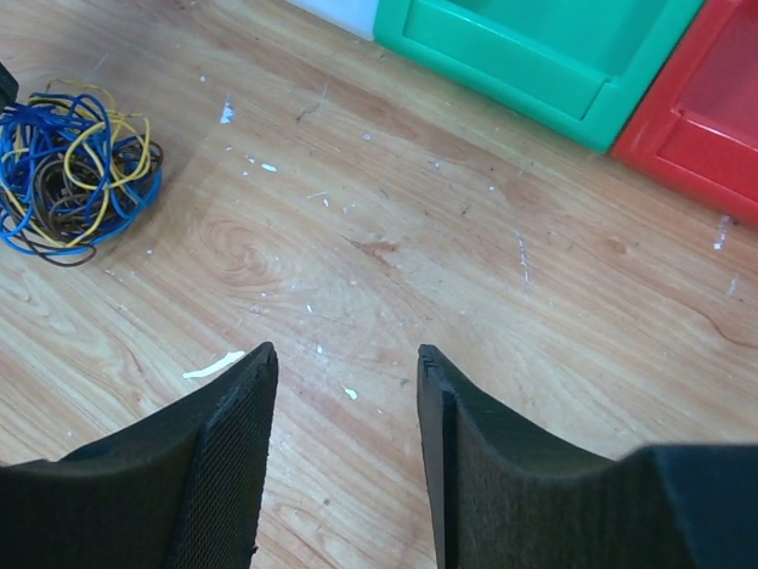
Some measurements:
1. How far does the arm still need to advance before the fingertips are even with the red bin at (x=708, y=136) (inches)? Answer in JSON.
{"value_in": 3.6}
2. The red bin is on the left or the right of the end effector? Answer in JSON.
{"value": "right"}
